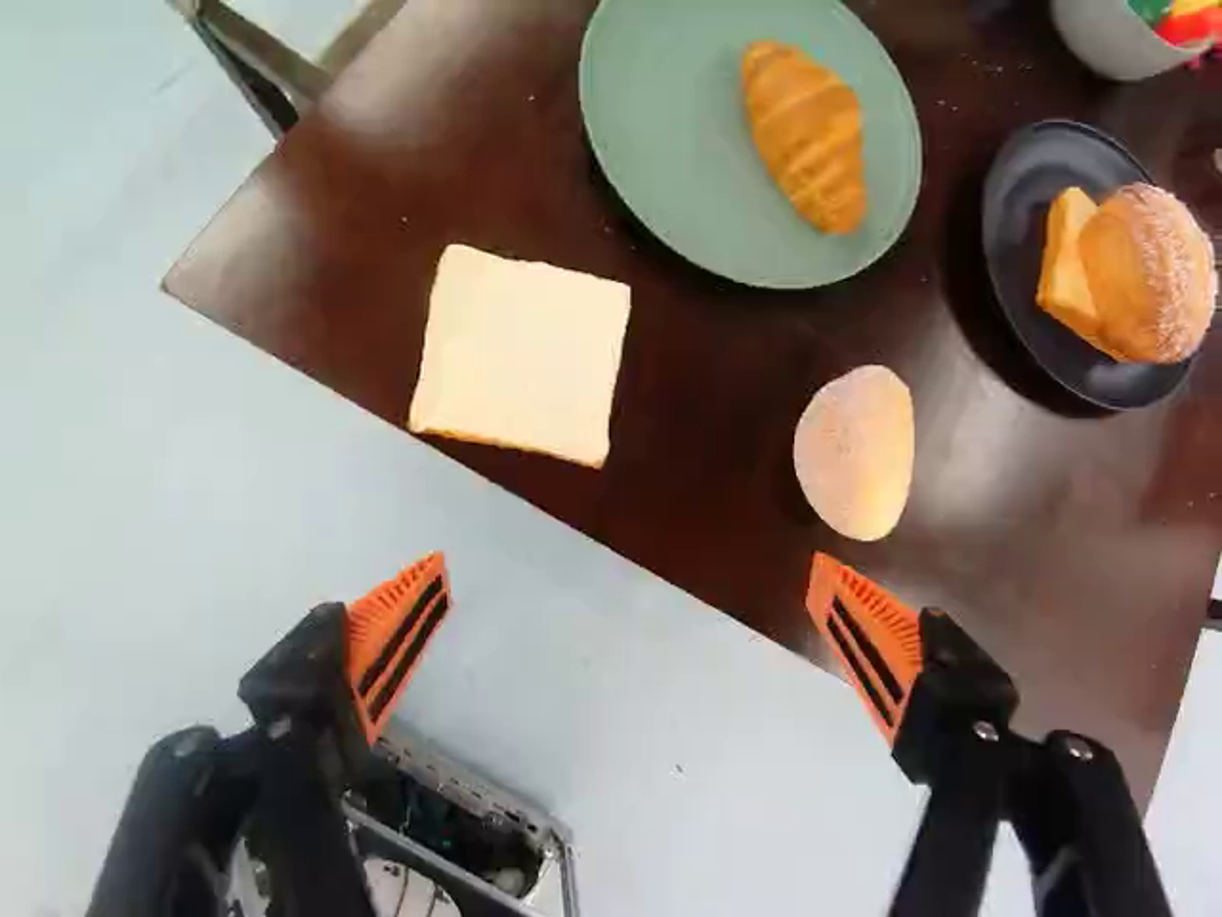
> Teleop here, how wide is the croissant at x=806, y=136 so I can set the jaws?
Approximately 2.7 inches.
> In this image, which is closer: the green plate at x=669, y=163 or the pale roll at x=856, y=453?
The pale roll.
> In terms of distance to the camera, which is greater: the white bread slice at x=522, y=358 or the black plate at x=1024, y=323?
The black plate.
